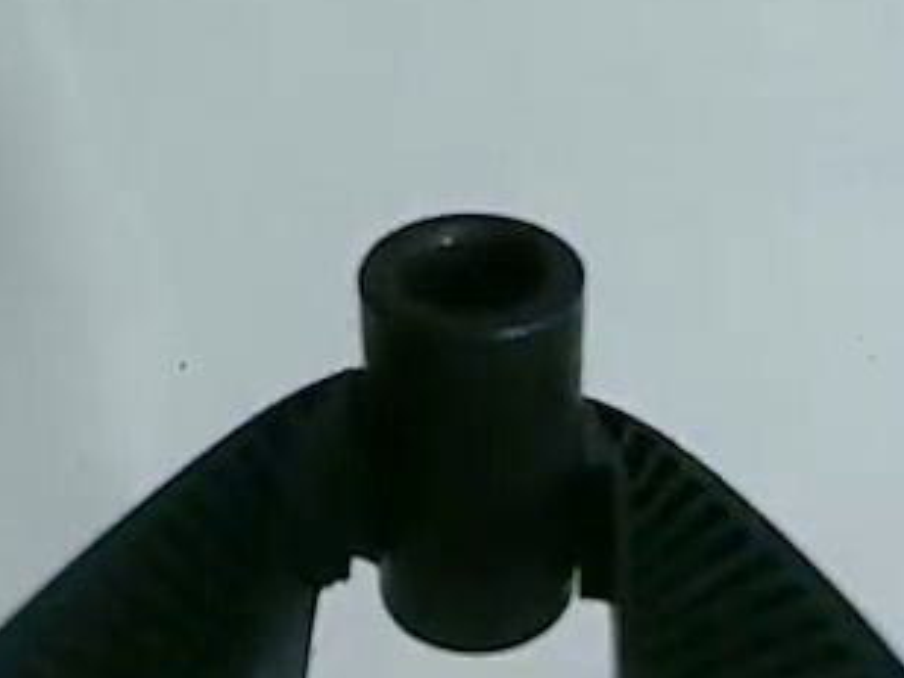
<question>What size is the upright black sleeve along its longest edge? (in centimeters) Answer in JSON.</question>
<answer>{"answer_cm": 4.4}</answer>
<question>Could a parallel gripper set to 1 centimetre close around the upright black sleeve? Answer in JSON.</question>
<answer>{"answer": false}</answer>
<question>The upright black sleeve — depth? (in centimeters) Answer in JSON.</question>
<answer>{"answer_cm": 11.9}</answer>
